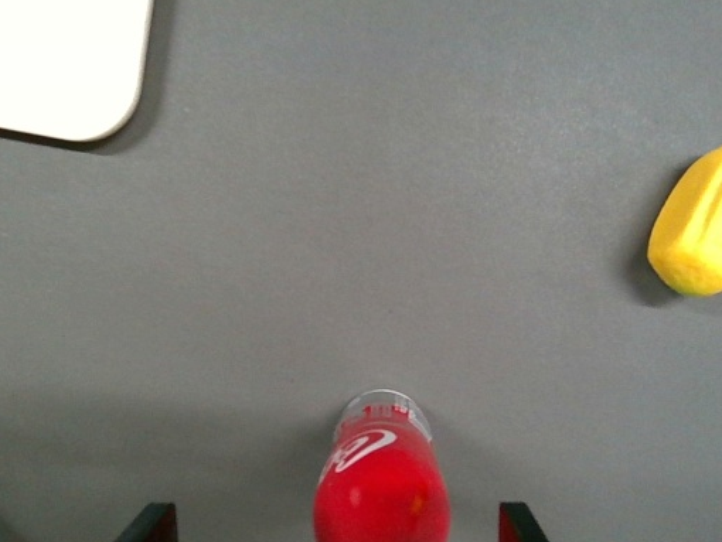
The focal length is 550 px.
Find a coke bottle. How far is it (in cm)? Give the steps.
Location: (380, 512)
Edge pixels: (313, 527), (449, 527)
Size in the image = 449 - 313 = 136 px
Actual size ≈ 4.7 cm
Distance from the camera = focal length · actual size / size in the image = 550 · 4.7 / 136 = 19.0 cm
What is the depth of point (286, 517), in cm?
31.4
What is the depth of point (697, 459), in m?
0.31
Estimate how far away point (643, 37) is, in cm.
28.5
